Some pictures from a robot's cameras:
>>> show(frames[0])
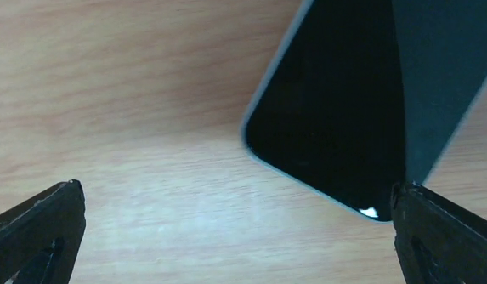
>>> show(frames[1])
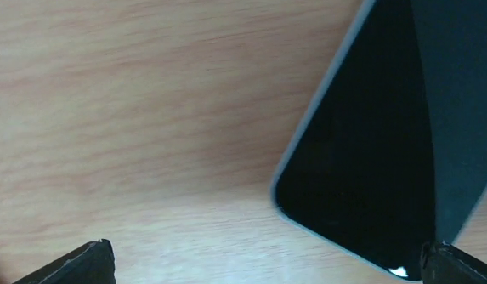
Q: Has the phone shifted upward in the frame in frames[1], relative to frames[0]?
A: no
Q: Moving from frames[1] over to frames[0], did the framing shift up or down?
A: down
